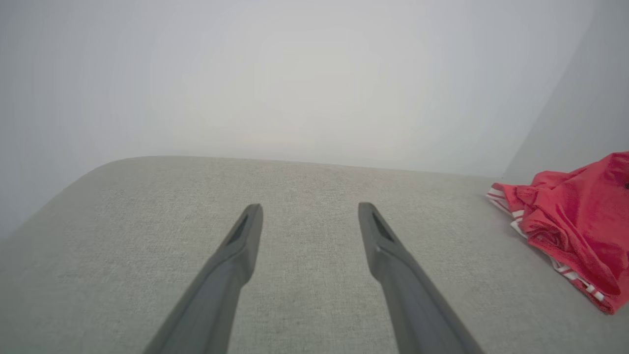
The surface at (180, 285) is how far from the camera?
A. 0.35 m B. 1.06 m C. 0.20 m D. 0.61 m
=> C
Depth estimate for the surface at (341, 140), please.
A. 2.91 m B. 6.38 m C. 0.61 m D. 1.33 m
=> C
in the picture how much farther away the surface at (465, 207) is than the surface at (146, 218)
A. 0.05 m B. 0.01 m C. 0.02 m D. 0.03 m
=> A
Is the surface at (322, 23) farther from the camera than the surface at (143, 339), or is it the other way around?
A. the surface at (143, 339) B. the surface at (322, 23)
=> B
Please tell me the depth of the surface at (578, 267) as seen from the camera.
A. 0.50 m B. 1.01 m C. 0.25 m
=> C
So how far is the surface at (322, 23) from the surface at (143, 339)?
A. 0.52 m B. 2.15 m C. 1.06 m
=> A
